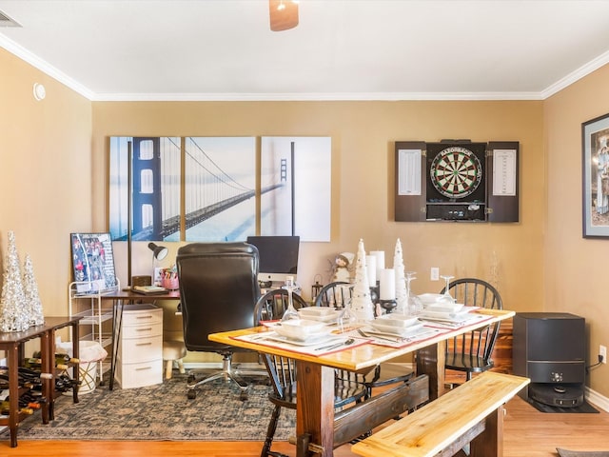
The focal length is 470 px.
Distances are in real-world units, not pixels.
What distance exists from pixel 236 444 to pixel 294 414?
535 millimetres

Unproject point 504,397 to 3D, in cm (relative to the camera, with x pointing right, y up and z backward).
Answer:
(97, -82, -227)

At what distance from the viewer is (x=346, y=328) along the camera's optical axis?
217 centimetres

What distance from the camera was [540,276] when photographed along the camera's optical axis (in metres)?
4.35

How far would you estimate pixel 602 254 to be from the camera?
3455mm

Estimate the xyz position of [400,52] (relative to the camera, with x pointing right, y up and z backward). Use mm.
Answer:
(688, 1263, -3363)

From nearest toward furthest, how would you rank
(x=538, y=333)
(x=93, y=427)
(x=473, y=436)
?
(x=473, y=436) < (x=93, y=427) < (x=538, y=333)

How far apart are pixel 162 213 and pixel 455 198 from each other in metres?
2.76

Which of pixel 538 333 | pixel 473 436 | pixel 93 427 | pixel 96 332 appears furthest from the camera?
pixel 96 332

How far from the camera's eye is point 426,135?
4.41 metres

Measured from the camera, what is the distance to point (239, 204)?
173 inches

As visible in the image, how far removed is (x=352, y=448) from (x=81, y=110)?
3.87 m

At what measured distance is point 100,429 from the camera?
117 inches

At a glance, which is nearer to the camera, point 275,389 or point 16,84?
point 275,389

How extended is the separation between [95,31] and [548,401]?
4100 millimetres

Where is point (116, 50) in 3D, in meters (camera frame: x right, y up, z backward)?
(-1.35, 1.28, -3.37)

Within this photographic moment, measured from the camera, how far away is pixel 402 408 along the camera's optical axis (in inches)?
94.0

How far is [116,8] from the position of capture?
8.88ft

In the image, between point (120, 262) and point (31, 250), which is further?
point (120, 262)

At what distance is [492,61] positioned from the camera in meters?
3.54

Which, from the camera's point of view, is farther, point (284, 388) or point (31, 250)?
point (31, 250)

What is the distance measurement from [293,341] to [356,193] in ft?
8.91

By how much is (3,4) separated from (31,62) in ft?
2.89
